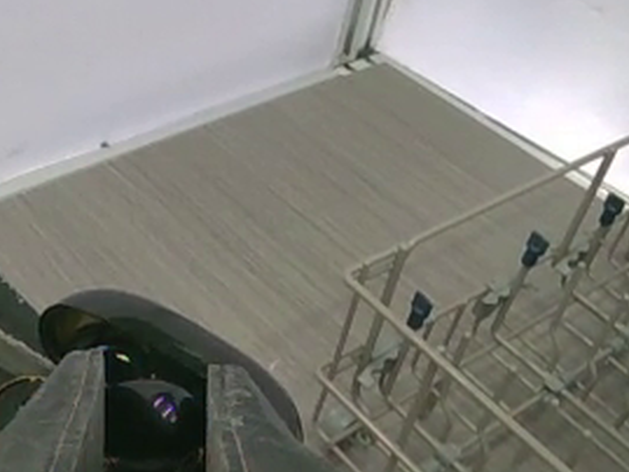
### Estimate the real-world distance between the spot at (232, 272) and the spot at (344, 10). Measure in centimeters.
41.2 cm

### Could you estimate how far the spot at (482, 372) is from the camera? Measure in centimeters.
62.6 cm

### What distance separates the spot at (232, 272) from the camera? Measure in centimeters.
66.8 cm

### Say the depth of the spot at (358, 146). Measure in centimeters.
82.4 cm

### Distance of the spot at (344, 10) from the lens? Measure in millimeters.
976 mm

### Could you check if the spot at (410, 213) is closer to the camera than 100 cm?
yep

